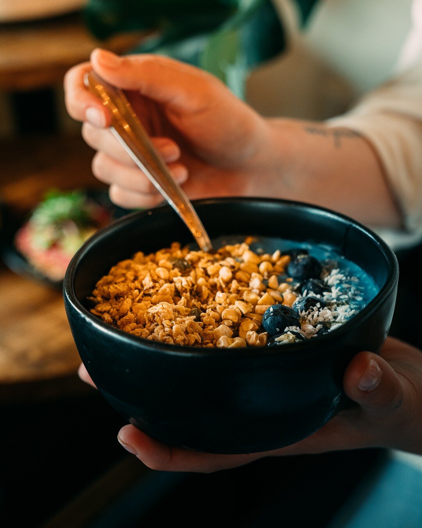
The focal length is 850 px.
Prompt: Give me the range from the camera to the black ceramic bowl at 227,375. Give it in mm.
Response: 338 mm

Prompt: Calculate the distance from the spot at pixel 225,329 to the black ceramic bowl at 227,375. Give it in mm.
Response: 39 mm

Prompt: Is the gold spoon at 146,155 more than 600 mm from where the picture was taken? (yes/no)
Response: no

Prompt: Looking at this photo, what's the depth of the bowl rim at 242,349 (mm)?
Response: 336 mm

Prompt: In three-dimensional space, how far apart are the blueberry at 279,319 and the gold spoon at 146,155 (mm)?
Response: 155 mm

